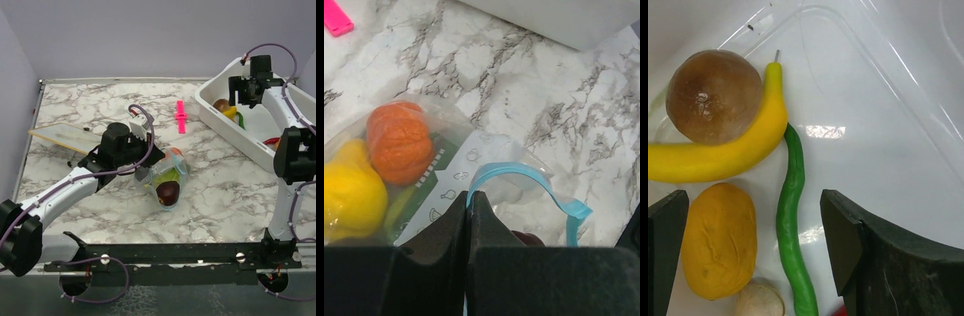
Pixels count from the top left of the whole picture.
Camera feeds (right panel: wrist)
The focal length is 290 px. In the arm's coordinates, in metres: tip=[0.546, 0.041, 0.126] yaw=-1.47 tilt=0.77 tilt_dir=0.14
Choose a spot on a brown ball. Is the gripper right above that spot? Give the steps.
Brown ball: pixel (714, 95)
Spot straight below the gripper: (762, 168)
Gap right in the picture: about -0.031 m
Gap up in the picture: about 0.057 m
Picture right, in the arm's axes = (cos(yaw), sin(yaw)) = (cos(-1.47), sin(-1.47)) = (0.101, -0.995)
Picture up, in the arm's axes = (-sin(yaw), cos(yaw)) = (0.995, 0.101)
Move = gap right * picture right + gap up * picture up = -0.031 * (0.101, -0.995) + 0.057 * (0.995, 0.101) = (0.054, 0.037) m
Target = tip + move = (0.546, 0.041) + (0.054, 0.037) = (0.600, 0.078) m
Distance to move = sqrt(0.054^2 + 0.037^2) = 0.065 m
Lined up (within 0.02 m)? 0.065 >= 0.02, so no
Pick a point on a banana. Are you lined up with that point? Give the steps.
Banana: pixel (697, 158)
Spot straight below the gripper: (762, 168)
Gap right in the picture: about -0.049 m
Gap up in the picture: about 0.012 m
Picture right, in the arm's axes = (cos(yaw), sin(yaw)) = (cos(-1.47), sin(-1.47)) = (0.101, -0.995)
Picture up, in the arm's axes = (-sin(yaw), cos(yaw)) = (0.995, 0.101)
Move = gap right * picture right + gap up * picture up = -0.049 * (0.101, -0.995) + 0.012 * (0.995, 0.101) = (0.007, 0.050) m
Target = tip + move = (0.546, 0.041) + (0.007, 0.050) = (0.553, 0.091) m
Distance to move = sqrt(0.007^2 + 0.050^2) = 0.050 m
Lined up (within 0.02 m)? 0.050 >= 0.02, so no
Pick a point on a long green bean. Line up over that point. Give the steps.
Long green bean: pixel (791, 217)
Spot straight below the gripper: (762, 168)
Gap right in the picture: about 0.025 m
Gap up in the picture: about -0.040 m
Picture right, in the arm's axes = (cos(yaw), sin(yaw)) = (cos(-1.47), sin(-1.47)) = (0.101, -0.995)
Picture up, in the arm's axes = (-sin(yaw), cos(yaw)) = (0.995, 0.101)
Move = gap right * picture right + gap up * picture up = 0.025 * (0.101, -0.995) + (-0.040) * (0.995, 0.101) = (-0.037, -0.029) m
Target = tip + move = (0.546, 0.041) + (-0.037, -0.029) = (0.509, 0.012) m
Distance to move = sqrt((-0.037)^2 + (-0.029)^2) = 0.047 m
Lined up to begin with (within 0.02 m)? 0.047 >= 0.02, so no
